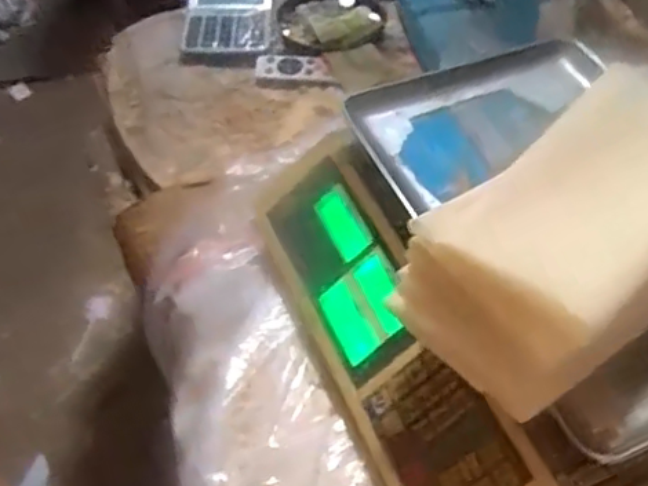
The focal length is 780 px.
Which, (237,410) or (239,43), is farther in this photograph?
(239,43)

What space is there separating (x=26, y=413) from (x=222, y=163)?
23.46 inches

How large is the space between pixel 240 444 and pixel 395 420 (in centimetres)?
11.0

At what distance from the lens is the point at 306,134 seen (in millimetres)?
770

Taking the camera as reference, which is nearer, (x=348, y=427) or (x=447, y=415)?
(x=447, y=415)

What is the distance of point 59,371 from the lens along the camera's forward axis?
1.160 m

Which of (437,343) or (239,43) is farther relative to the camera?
(239,43)

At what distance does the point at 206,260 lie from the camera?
66.7 cm

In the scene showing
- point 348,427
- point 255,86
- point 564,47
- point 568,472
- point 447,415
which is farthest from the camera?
point 255,86

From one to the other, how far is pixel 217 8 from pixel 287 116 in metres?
0.202

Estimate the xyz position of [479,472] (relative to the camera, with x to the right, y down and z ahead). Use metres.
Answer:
(0.093, 0.138, 0.474)

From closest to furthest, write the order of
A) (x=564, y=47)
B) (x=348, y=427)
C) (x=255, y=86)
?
(x=348, y=427)
(x=564, y=47)
(x=255, y=86)

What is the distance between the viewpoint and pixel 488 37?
2.826 ft

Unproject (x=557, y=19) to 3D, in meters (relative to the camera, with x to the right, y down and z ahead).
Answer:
(0.248, -0.237, 0.804)

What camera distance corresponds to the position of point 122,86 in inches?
36.39

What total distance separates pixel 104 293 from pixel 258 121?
23.00 inches

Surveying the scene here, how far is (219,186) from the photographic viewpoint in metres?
0.731

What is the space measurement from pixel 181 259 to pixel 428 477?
29.3 centimetres

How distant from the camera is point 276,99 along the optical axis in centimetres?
86.1

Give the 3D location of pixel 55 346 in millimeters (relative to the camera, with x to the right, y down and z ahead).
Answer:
(-395, 151, 1179)

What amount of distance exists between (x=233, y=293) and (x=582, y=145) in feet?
0.996

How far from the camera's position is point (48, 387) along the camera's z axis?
1.149 m

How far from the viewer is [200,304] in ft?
2.141
